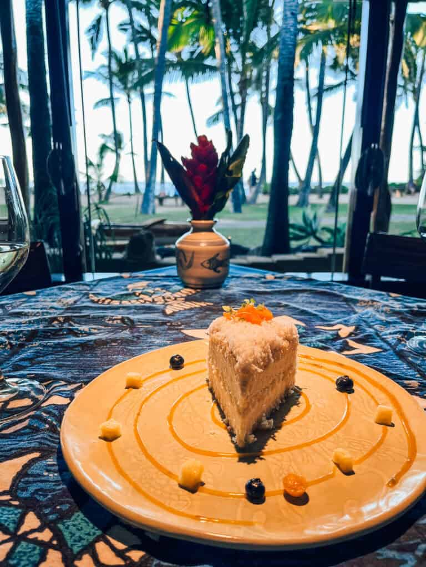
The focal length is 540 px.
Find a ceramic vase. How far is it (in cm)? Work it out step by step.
Location: (203, 256)
Edge pixels: (202, 220), (203, 287)
Apparent size = √((203 − 202)² + (287 − 220)²) = 67 px
True size ≈ 10.0 cm
Depth = focal length × true size / apparent size = 540 × 10.0 / 67 = 80.6 cm
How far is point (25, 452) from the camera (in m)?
0.52
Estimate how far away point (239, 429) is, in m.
0.53
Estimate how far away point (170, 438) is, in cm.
52.2
